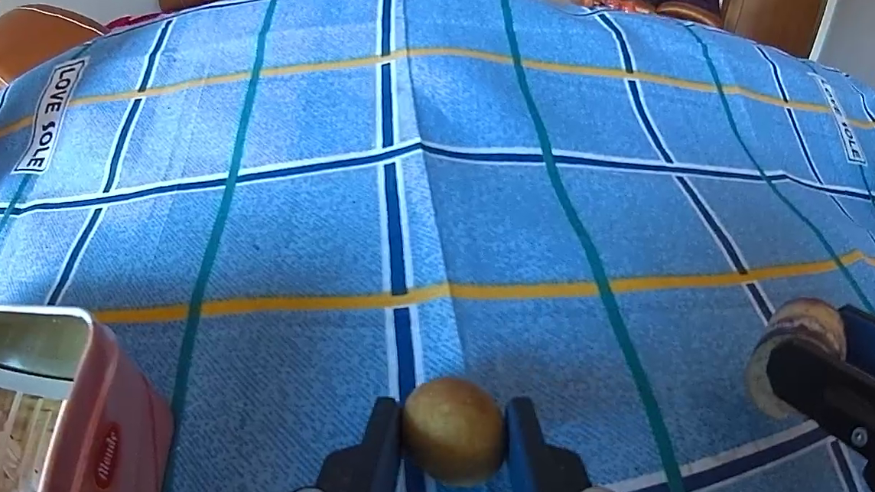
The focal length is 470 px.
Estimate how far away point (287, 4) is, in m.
0.252
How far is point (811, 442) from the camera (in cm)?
13.0
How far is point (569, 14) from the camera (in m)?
0.273
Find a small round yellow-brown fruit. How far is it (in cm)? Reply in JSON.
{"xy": [450, 421], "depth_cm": 10.9}
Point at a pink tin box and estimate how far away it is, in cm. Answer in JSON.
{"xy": [102, 473], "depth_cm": 8.4}
